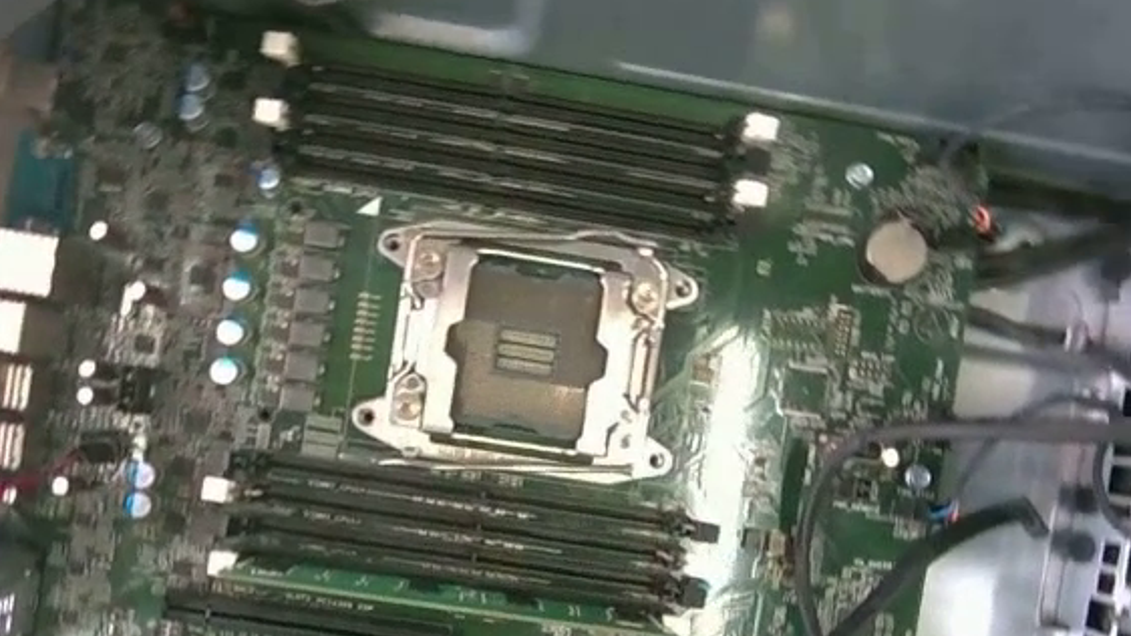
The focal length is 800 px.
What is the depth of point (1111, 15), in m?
0.181
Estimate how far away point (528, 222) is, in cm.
25.7
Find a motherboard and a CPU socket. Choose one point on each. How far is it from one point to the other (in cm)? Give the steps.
Motherboard: at (453, 375), depth ≈ 24.9 cm
CPU socket: at (526, 335), depth ≈ 25.6 cm
Offset in the image plane ≈ 2.7 cm
Depth offset = 25.6 - 24.9 = 0.7 cm
Straight-line distance = √(offset in the image plane² + depth offset²) = √(2.7² + 0.7²) = 2.8 cm
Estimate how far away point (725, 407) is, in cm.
26.0
